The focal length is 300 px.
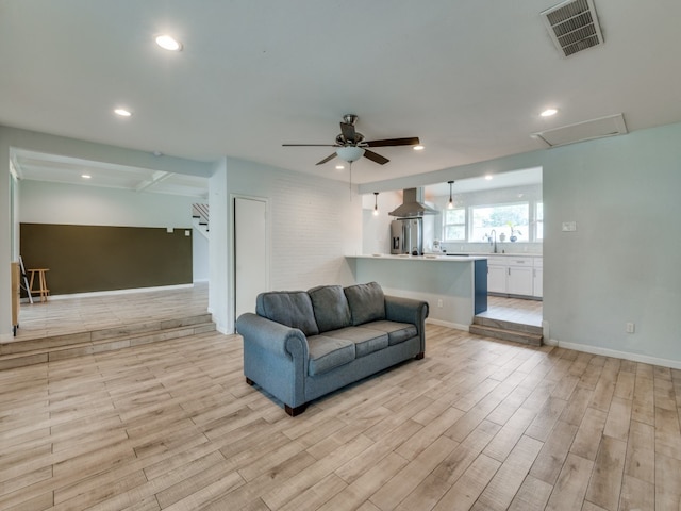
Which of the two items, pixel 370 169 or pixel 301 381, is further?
pixel 370 169

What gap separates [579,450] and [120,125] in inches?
211

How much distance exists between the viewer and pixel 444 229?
30.0 ft

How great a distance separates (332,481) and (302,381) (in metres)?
0.84

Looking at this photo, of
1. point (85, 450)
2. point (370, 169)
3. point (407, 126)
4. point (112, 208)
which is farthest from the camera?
point (112, 208)

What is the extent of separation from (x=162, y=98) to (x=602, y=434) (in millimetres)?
4725

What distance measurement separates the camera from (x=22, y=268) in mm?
6051

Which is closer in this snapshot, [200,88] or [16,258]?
[200,88]

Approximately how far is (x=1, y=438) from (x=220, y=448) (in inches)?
66.5

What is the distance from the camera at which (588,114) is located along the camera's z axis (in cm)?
324

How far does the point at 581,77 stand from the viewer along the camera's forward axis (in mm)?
2506

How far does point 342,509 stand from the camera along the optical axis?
164 cm

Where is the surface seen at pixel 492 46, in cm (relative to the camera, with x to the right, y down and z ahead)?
(107, -147, 212)

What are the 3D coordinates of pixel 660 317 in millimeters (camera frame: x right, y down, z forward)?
(3800, 740, 3588)

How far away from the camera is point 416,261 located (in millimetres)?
5801

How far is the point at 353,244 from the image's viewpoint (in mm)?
6949

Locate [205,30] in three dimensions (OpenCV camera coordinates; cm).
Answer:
(-88, -147, 197)

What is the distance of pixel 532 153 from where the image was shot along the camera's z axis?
448cm

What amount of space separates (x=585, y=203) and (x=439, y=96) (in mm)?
2773

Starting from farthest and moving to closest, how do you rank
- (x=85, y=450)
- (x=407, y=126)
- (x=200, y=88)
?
(x=407, y=126) > (x=200, y=88) > (x=85, y=450)

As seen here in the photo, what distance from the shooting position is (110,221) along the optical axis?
7.40 m

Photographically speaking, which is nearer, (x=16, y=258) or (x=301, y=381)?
(x=301, y=381)

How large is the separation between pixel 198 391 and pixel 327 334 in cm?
139
